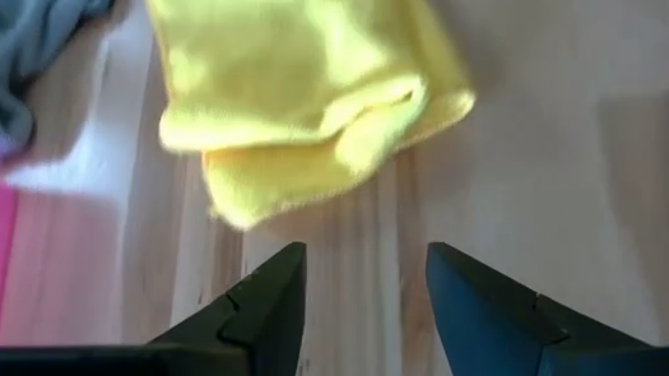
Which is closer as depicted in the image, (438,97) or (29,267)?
(438,97)

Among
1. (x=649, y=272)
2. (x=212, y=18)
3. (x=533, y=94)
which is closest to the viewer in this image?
(x=649, y=272)

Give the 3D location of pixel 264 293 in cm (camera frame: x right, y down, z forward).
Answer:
(-1.3, 1.9, 7.4)

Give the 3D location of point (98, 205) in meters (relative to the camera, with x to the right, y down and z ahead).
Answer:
(-0.162, 0.012, 0.282)

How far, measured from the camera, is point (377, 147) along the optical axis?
0.646 feet

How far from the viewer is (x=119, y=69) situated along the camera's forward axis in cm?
31.4

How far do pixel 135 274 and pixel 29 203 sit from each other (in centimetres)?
12.1

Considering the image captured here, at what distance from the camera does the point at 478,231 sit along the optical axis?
198 millimetres

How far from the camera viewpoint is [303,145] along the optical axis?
0.691 feet

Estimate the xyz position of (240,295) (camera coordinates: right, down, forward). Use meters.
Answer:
(-0.017, 0.019, 0.074)

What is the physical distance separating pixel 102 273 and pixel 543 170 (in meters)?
0.267

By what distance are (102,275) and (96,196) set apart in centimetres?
5.7

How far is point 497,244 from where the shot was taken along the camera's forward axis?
0.635ft

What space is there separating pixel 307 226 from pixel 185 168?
0.096 m

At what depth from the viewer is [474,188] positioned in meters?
0.204

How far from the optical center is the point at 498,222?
0.643ft

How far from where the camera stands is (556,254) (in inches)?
7.26

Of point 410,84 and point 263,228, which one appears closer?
point 410,84

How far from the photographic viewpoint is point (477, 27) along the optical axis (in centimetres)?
22.8

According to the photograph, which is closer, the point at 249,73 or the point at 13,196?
the point at 249,73

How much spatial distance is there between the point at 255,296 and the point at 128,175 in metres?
0.244

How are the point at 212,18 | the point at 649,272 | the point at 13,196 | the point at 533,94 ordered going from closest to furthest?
the point at 649,272
the point at 533,94
the point at 212,18
the point at 13,196

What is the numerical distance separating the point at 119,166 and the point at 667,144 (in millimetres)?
316
